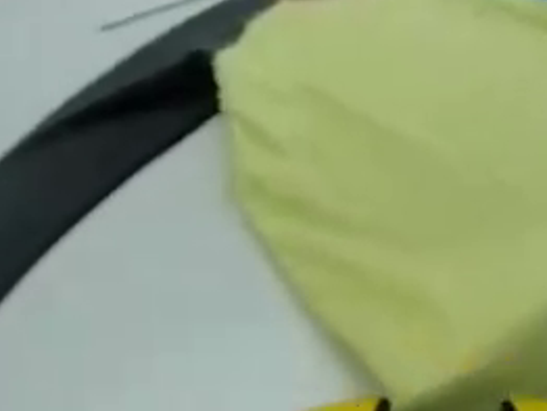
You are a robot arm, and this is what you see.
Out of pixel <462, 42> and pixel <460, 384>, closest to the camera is pixel <460, 384>.
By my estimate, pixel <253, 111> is 9 in from the camera.
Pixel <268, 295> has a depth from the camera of 7 in.
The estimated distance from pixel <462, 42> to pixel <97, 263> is 11 in.
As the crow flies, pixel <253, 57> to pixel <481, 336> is 9 in.
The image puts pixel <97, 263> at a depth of 7 in.
